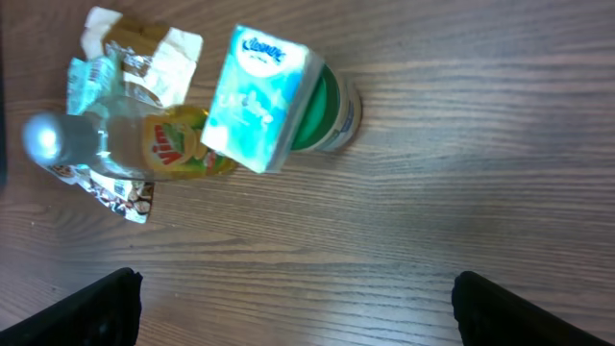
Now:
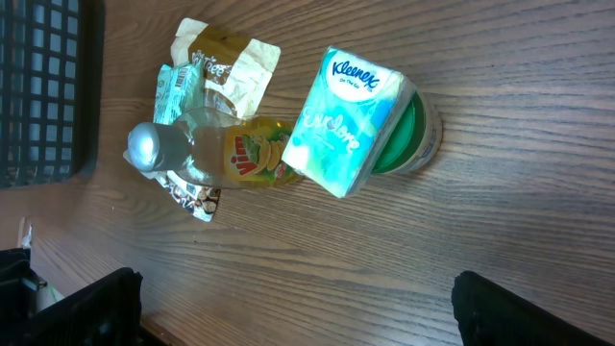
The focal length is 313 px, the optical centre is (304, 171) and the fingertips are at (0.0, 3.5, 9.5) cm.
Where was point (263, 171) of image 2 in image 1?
[191, 160]
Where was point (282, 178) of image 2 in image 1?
[214, 167]
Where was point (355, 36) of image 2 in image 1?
[274, 20]
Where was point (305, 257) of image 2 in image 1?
[245, 245]
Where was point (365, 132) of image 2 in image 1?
[278, 106]
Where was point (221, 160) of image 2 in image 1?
[140, 150]
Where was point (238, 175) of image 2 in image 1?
[162, 165]
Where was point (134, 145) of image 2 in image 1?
[31, 139]
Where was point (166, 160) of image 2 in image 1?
[74, 153]
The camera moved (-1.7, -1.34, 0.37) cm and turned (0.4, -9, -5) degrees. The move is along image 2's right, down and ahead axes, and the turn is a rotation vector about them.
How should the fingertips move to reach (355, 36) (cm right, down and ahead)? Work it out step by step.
Match in image 1: (274, 20)
Lens distortion: small
With the camera's turn undone = (274, 20) rotated by (-0.4, 9, 5) degrees = (336, 23)
Shift in x = 336 - 355 = -19 px
Pixels from centre = 336 - 304 = 32 px
Depth = (focal length · move right - pixels from centre · move ahead) / shift = (313 · (-1.7) - 32 · 0.37) / (-19) = (-532.1 - 11.84) / (-19) = -543.94 / (-19) = 28.6 cm
Right of the camera ≈ 4.6 cm
Down from the camera ≈ -12.5 cm
Offset = (right, down, depth) - fingertips = (4.6, -12.5, 28.6) - (0.0, 3.5, 9.5) = (4.6, -16.0, 19.1) cm
If I closed now, would that point be between the fingertips? no
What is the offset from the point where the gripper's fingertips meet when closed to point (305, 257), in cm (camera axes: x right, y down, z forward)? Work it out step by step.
Match in image 1: (245, 245)
Lens distortion: small
With the camera's turn undone = (245, 245) rotated by (-0.4, 9, 5) degrees = (289, 243)
Shift in x = 289 - 305 = -16 px
Pixels from centre = 289 - 304 = -15 px
Depth = (focal length · move right - pixels from centre · move ahead) / shift = (313 · (-1.7) - (-15) · 0.37) / (-16) = (-532.1 - (-5.55)) / (-16) = -526.55 / (-16) = 32.9 cm
Right of the camera = (x - centre x) · depth / focal length = (305 - 304) · 32.9 / 313 = 0.1 cm
Down from the camera = (y - centre y) · depth / focal length = (257 - 171) · 32.9 / 313 = 9.0 cm
Offset = (right, down, depth) - fingertips = (0.1, 9.0, 32.9) - (0.0, 3.5, 9.5) = (0.1, 5.5, 23.4) cm
If I closed now, would that point be between the fingertips? no
